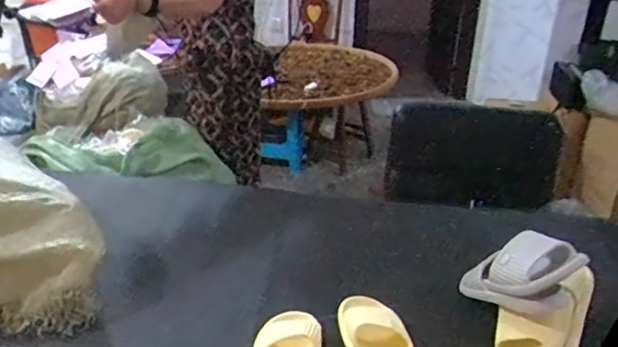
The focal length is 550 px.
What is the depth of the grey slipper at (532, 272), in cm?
91.6
